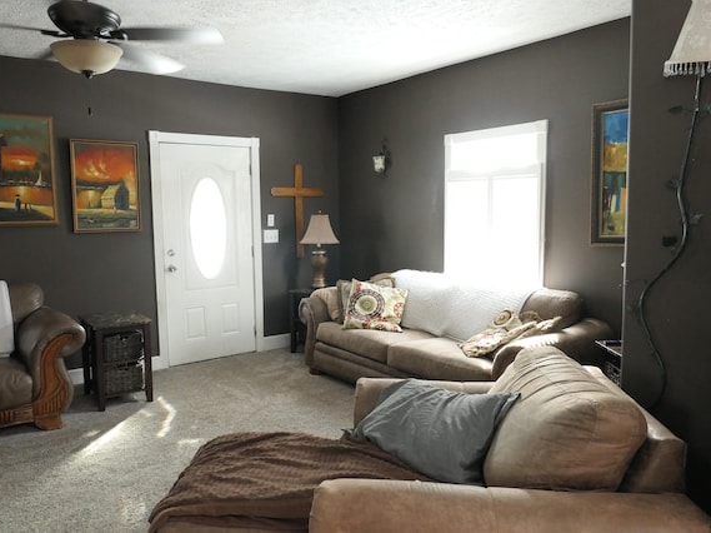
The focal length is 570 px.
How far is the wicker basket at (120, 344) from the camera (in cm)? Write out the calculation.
Edge pixels: (102, 346), (143, 346)
Actual span ≈ 29.5 cm
Span in pixels = 143 − 102 = 41 px
Distance from the camera = focal length × actual span ÷ span in pixels = 570 × 29.5 ÷ 41 = 410.1 cm
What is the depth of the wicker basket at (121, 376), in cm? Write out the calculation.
Edge pixels: (103, 381), (144, 375)
Actual span ≈ 30.4 cm
Span in pixels = √((144 − 103)² + (381 − 375)²) = 41 px
Distance from the camera = focal length × actual span ÷ span in pixels = 570 × 30.4 ÷ 41 = 422.6 cm
